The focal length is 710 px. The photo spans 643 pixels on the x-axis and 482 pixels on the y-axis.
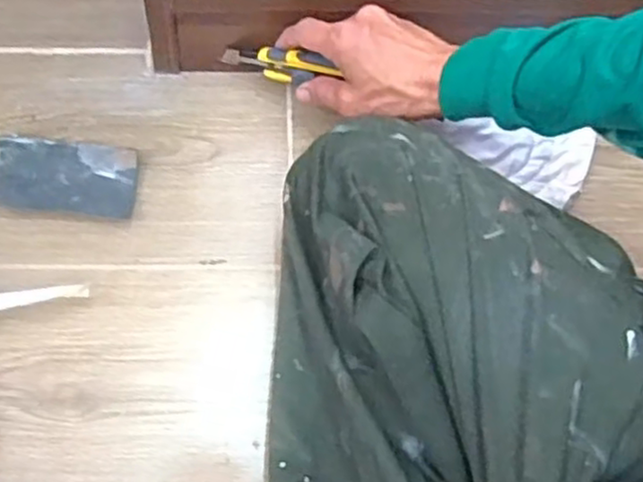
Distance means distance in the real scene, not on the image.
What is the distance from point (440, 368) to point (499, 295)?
0.178ft

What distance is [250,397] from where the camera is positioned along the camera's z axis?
20.58 inches

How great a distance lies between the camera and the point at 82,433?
0.49 m

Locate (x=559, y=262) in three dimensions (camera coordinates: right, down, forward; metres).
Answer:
(0.138, 0.014, 0.437)

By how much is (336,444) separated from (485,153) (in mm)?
270

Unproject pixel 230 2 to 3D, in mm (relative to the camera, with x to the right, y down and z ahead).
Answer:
(-70, -178, 537)

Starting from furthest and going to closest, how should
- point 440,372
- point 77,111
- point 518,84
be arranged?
point 77,111 → point 518,84 → point 440,372

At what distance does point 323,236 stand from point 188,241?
16.0 centimetres

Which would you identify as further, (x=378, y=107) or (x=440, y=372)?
(x=378, y=107)

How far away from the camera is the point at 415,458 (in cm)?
43.7

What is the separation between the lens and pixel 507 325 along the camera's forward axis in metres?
0.42

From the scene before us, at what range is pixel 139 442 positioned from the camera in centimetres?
49.6

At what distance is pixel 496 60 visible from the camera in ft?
1.55

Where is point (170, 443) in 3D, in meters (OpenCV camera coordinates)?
(-0.110, 0.148, 0.500)

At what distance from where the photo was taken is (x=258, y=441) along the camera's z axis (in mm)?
509

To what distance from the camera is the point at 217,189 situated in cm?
58.0

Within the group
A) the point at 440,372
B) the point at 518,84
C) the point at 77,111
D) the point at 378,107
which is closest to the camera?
the point at 440,372

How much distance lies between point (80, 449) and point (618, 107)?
0.41 meters

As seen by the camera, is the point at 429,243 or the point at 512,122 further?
the point at 512,122

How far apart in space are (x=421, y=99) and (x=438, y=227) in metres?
0.11

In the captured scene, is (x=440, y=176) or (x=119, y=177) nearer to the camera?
(x=440, y=176)

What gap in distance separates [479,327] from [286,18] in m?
0.28

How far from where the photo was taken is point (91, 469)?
1.590ft
